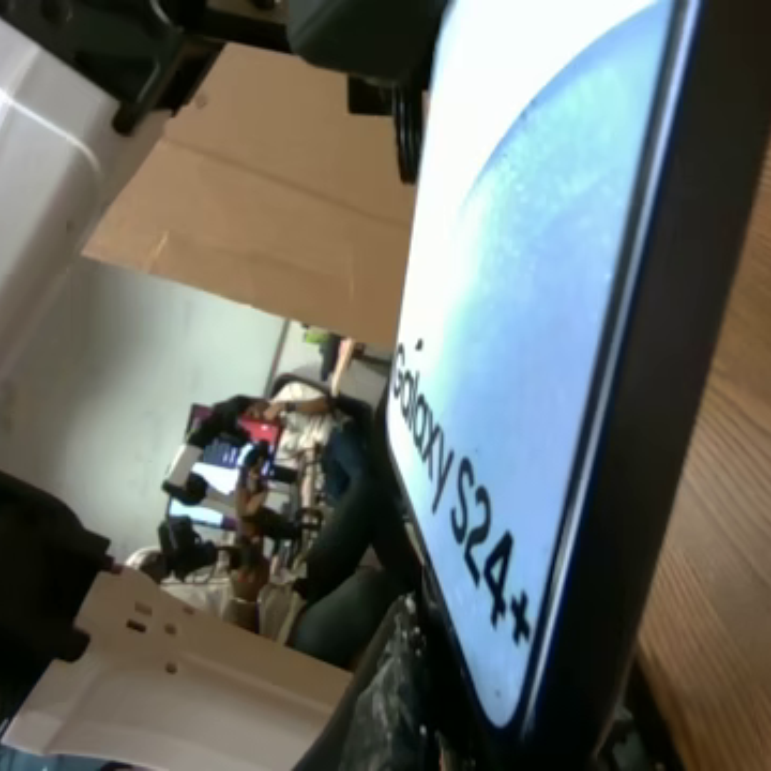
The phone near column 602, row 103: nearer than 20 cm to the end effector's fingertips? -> Yes.
